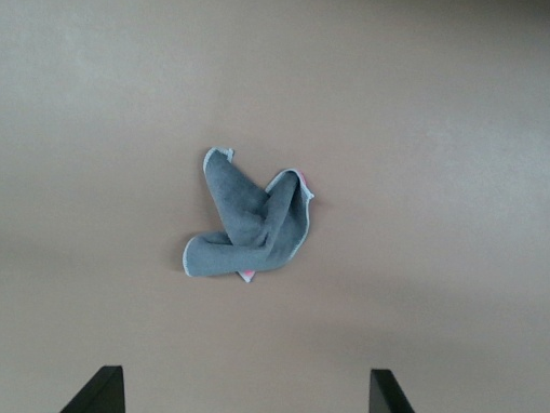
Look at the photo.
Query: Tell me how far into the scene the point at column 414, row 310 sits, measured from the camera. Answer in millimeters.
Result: 581 mm
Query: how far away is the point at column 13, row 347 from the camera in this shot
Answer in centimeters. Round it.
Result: 57 cm
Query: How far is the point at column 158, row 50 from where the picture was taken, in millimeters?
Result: 534 mm
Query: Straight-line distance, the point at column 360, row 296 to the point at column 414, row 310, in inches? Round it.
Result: 3 in
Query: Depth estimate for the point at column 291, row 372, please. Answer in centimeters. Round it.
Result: 59 cm
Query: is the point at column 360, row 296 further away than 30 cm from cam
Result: yes
